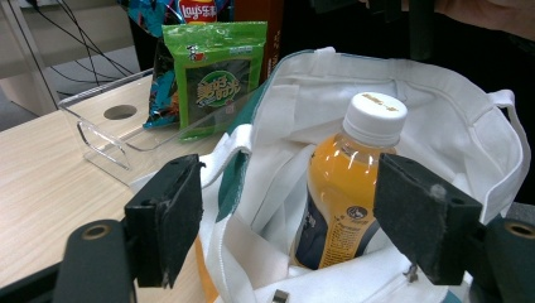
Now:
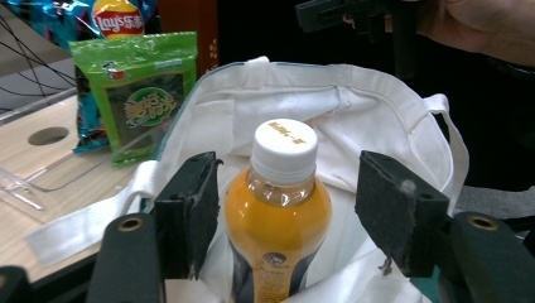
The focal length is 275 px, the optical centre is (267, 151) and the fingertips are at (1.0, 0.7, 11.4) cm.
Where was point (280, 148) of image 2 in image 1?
[376, 113]
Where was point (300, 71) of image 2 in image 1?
[362, 63]
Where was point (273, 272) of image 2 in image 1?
[349, 227]
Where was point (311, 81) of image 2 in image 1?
[370, 73]
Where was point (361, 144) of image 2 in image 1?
[414, 137]
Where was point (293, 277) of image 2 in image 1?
[364, 236]
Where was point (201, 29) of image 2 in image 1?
[270, 20]
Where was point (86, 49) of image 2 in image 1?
[174, 32]
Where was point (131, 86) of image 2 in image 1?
[205, 68]
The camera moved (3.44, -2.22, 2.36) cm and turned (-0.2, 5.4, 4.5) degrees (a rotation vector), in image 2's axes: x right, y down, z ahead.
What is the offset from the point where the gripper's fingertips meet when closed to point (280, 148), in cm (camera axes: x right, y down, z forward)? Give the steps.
Same point in image 1: (376, 113)
Lens distortion: small
Corrected for the turn = (376, 113) rotated by (0.2, -5.4, -4.5) degrees = (344, 106)
Parallax in x = 344 - 280 = 64 px
Pixels from centre = 344 - 267 = 77 px
Depth = (focal length * move right - pixels from centre * move ahead) / parallax = (275 * 3.44 - 77 * 2.36) / 64 = (946 - 181.72) / 64 = 764.28 / 64 = 11.9 cm
Right of the camera = (x - centre x) * depth / focal length = (280 - 267) * 11.9 / 275 = 0.6 cm
Down from the camera = (y - centre y) * depth / focal length = (148 - 151) * 11.9 / 275 = -0.1 cm
From the fingertips = (right, down, depth) - fingertips = (0.6, -0.1, 11.9) - (1.0, 0.7, 11.4) = (-0.4, -0.8, 0.5) cm
Would closing now pinch that exact spot? maybe
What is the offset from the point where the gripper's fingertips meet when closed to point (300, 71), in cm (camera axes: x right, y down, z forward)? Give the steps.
Same point in image 1: (362, 63)
Lens distortion: small
Corrected for the turn = (362, 63) rotated by (0.2, -5.4, -4.5) degrees = (327, 58)
Parallax in x = 327 - 300 = 27 px
Pixels from centre = 327 - 267 = 60 px
Depth = (focal length * move right - pixels from centre * move ahead) / parallax = (275 * 3.44 - 60 * 2.36) / 27 = (946 - 141.6) / 27 = 804.4 / 27 = 29.8 cm
Right of the camera = (x - centre x) * depth / focal length = (300 - 267) * 29.8 / 275 = 3.6 cm
Down from the camera = (y - centre y) * depth / focal length = (71 - 151) * 29.8 / 275 = -8.7 cm
From the fingertips = (right, down, depth) - fingertips = (3.6, -8.7, 29.8) - (1.0, 0.7, 11.4) = (2.6, -9.4, 18.4) cm
Would closing now pinch that exact spot? no
